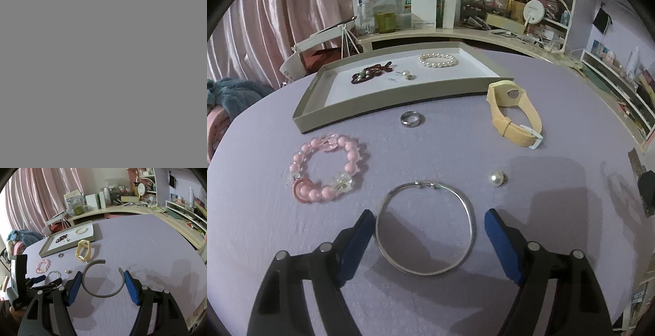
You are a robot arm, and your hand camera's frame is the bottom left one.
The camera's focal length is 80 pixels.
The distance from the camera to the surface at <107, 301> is fifteen centimetres.
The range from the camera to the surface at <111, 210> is sixty-nine centimetres.
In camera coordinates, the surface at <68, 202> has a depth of sixty-six centimetres.
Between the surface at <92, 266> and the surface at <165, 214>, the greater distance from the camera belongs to the surface at <165, 214>.
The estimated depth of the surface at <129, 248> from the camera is twenty-six centimetres.
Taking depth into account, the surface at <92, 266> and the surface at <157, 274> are eighteen centimetres apart.
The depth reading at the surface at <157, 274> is seventeen centimetres.
